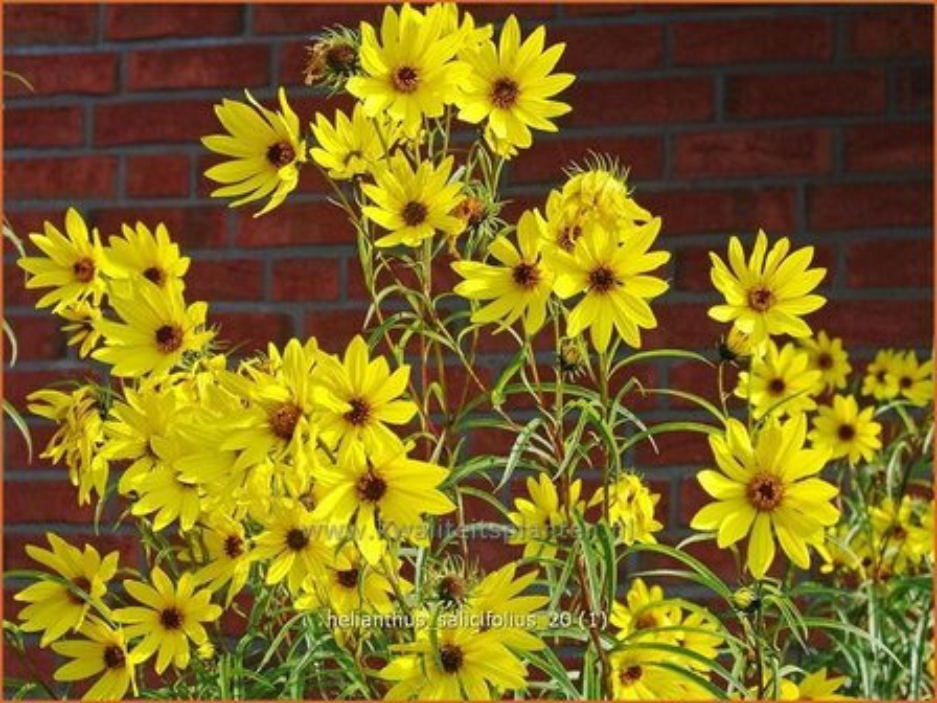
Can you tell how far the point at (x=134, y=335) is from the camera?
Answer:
About 1.87m from the camera.
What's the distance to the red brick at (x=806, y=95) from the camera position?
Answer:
Its depth is about 3.02m.
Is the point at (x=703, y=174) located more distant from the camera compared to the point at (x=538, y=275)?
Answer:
Yes
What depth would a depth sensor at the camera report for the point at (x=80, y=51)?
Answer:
I'd say 3.20m.
